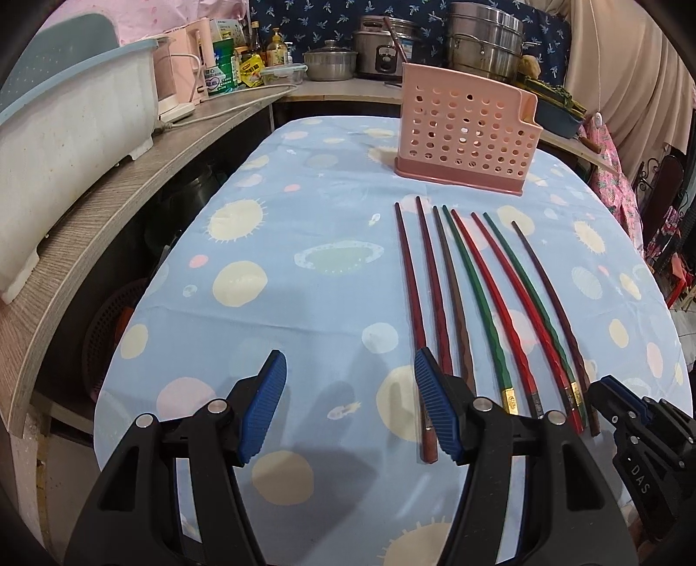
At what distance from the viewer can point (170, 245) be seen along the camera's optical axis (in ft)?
1.41

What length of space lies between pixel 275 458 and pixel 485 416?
117 millimetres

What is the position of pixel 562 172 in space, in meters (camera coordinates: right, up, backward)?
(0.456, 0.234, -0.399)

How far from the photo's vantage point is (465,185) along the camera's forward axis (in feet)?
1.00

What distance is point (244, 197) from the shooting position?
0.941ft

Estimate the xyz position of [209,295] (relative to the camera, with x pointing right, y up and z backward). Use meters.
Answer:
(-0.114, -0.011, -0.197)

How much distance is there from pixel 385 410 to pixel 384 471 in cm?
3.7

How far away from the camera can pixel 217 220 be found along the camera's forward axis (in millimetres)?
261

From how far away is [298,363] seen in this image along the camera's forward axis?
0.538 ft

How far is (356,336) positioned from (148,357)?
0.535 feet

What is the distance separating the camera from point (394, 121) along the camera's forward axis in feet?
1.61

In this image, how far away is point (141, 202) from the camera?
207 mm

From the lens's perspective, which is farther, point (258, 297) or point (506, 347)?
point (258, 297)

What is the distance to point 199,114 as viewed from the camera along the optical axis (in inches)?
15.41

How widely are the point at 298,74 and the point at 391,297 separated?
2.631 ft

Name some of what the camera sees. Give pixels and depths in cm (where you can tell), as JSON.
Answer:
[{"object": "white-and-blue tub", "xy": [65, 131]}, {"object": "holder", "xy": [466, 131], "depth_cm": 25.6}, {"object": "wooden counter", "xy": [108, 208]}]

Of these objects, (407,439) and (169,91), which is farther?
(169,91)

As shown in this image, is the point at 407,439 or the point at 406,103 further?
the point at 406,103
